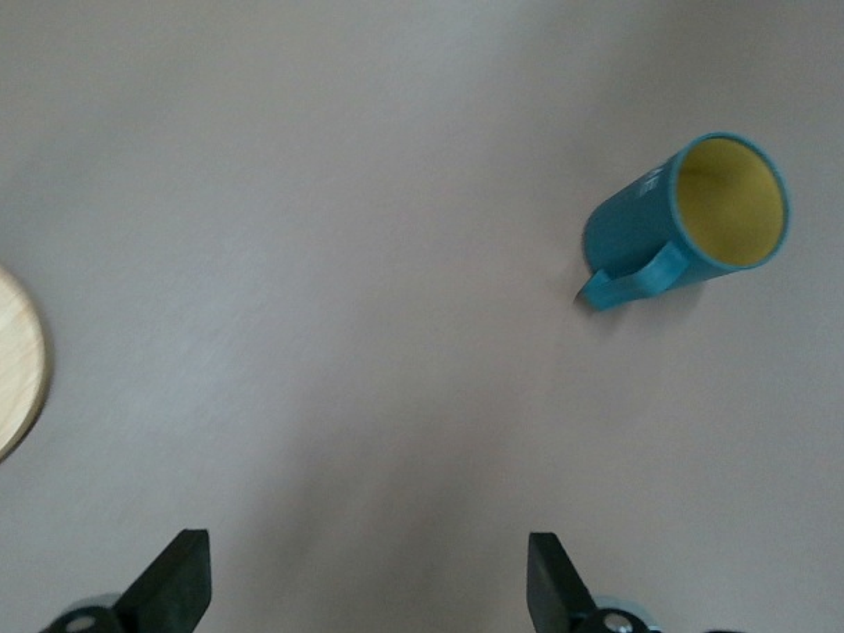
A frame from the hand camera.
> What's the horizontal offset of the cup from the tool tip in this view?
(1) left by 20.0 cm
(2) right by 20.0 cm
(2) right by 20.0 cm
> How far is the bamboo cutting board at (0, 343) from the fingertips, broken down into sideways, up-down and forward-back?
(1) left by 20.6 cm, then down by 4.9 cm, then forward by 12.5 cm
(2) left by 20.6 cm, then up by 4.9 cm, then forward by 12.5 cm
(3) right by 20.6 cm, then up by 4.9 cm, then forward by 12.5 cm
(4) right by 20.6 cm, then down by 4.9 cm, then forward by 12.5 cm
(2) left by 20.6 cm, then up by 4.9 cm, then forward by 12.5 cm
> Tell me how much farther the gripper must advance to line up with the cup.
(1) 18.2 cm
(2) 30.9 cm
(3) 10.7 cm
(4) 52.4 cm
(1) 18.2 cm
> Which vertical adjustment, up or down in the camera picture, aims the jaws straight at the cup?
(1) down
(2) up
(2) up
